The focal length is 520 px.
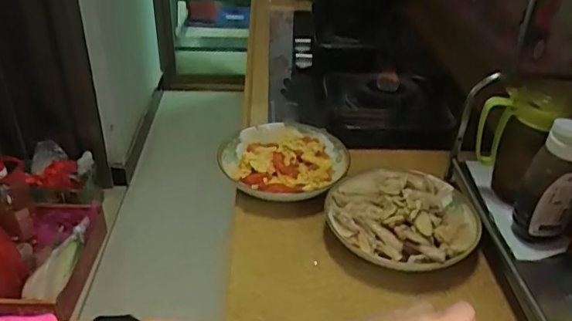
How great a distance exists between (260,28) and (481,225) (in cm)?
88.7

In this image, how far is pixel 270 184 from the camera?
0.756 metres

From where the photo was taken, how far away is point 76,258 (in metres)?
1.612

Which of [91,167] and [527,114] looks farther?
[91,167]

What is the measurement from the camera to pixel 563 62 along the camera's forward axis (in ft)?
2.976

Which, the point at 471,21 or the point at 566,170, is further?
the point at 471,21

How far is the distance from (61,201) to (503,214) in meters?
1.471

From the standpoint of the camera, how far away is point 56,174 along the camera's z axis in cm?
176.5

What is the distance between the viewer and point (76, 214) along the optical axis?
1.703m

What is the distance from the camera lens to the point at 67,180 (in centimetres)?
174.3

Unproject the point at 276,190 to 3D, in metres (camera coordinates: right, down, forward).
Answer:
(-0.014, 0.044, 0.746)

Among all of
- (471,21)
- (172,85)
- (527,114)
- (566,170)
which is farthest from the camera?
(172,85)

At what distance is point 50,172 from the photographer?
69.47 inches

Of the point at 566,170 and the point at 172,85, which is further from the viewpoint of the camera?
the point at 172,85

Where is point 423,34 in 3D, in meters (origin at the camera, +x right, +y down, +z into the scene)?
(0.348, -0.321, 1.310)

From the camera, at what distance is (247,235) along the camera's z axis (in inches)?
27.20

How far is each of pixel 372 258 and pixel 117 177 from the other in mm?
1620

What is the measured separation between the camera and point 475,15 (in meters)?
1.307

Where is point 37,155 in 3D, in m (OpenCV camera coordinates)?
(-0.890, -0.018, 1.848)

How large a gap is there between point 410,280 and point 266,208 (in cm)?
22.4

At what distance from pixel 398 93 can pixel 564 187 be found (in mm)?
450

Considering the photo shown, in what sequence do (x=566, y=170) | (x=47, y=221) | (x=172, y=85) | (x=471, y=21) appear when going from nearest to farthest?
1. (x=566, y=170)
2. (x=471, y=21)
3. (x=47, y=221)
4. (x=172, y=85)

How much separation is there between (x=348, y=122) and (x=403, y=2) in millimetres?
512
